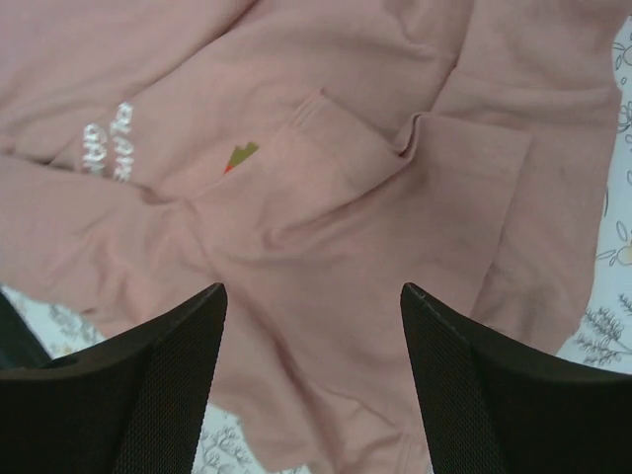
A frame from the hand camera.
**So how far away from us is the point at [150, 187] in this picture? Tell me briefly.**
Depth: 273 millimeters.

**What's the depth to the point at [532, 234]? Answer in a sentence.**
It's roughly 211 millimeters from the lens.

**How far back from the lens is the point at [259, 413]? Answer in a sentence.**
It's roughly 284 millimeters from the lens.

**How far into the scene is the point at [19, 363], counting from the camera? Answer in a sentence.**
It's roughly 350 millimeters from the lens.

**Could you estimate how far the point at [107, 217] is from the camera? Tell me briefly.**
Close to 289 millimeters.

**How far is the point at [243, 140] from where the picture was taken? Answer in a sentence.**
It's 247 millimeters away.

